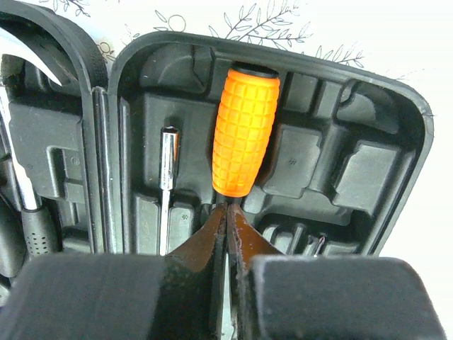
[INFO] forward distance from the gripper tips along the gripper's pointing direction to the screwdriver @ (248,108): 1.5 cm
